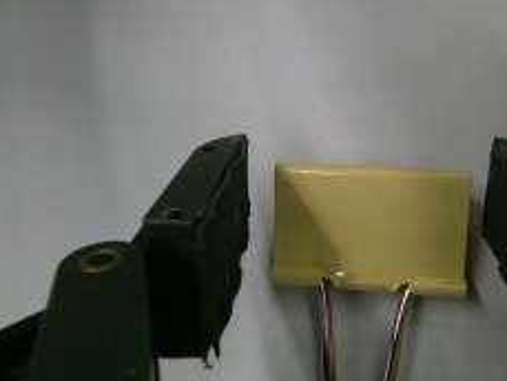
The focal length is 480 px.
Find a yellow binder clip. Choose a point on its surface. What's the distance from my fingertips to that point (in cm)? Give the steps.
Where the fingertips would meet: pixel (357, 163), depth ≈ 11.2 cm
Yellow binder clip: pixel (368, 227), depth ≈ 9.2 cm
Forward = object depth - fingertip depth = 9.2 - 11.2 = -2.0 cm
Right of the fingertips ≈ 0.0 cm
Down from the fingertips ≈ 1.1 cm
Straight-line distance = sqrt(forward^2 + right^2 + down^2) = sqrt((-2.0)^2 + 0.0^2 + 1.1^2) = 2.3 cm
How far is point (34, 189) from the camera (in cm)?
12.9
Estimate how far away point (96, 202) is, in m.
0.126
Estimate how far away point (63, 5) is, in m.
0.155
